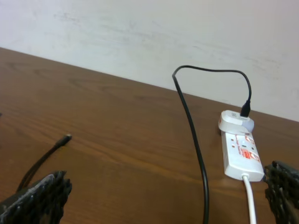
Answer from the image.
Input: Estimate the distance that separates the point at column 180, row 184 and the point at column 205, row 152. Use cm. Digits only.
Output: 10.2
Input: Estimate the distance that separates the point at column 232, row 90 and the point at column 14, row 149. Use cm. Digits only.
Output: 53.8
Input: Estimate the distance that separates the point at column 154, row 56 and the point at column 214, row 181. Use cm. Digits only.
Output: 39.2
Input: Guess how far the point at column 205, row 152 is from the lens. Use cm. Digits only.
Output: 38.7
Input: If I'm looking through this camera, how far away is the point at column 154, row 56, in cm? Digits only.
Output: 58.9
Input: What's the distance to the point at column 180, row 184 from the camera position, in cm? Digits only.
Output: 31.2
